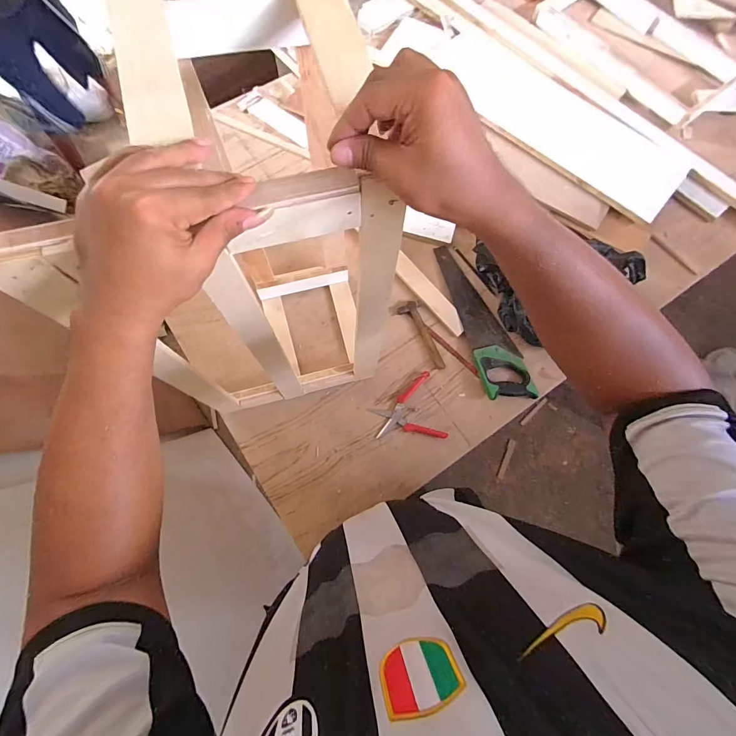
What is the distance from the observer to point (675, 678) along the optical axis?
19.7 centimetres

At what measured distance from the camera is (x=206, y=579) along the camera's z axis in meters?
1.236

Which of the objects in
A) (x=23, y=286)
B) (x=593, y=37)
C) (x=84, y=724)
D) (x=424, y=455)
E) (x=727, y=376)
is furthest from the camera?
(x=727, y=376)

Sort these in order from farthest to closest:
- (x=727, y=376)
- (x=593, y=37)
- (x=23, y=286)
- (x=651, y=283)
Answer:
(x=727, y=376)
(x=593, y=37)
(x=651, y=283)
(x=23, y=286)

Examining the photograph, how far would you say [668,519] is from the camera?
25.3cm

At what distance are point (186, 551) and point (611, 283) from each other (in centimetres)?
140.0

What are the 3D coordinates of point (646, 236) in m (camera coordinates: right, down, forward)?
(0.724, -0.341, 0.965)

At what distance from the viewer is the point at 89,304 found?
260 millimetres

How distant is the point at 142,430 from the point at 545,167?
3.735ft

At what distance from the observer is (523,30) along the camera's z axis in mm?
1275

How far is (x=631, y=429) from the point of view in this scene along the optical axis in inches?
12.13

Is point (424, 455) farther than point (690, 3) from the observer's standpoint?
No

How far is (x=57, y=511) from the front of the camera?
0.283 meters

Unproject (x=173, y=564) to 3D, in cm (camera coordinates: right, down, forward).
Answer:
(-62.3, 62.9, 118.7)

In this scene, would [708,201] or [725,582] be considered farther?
[708,201]

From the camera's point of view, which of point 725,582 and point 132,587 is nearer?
point 725,582

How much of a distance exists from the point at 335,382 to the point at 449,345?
295mm

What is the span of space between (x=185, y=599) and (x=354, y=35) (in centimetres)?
144.8

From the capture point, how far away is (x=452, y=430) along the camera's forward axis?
0.846 metres

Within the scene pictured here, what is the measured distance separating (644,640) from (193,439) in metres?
1.359

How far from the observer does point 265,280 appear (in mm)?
881

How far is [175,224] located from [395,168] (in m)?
0.157

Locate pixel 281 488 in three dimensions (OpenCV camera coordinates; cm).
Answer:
(-18.7, 26.0, 80.1)
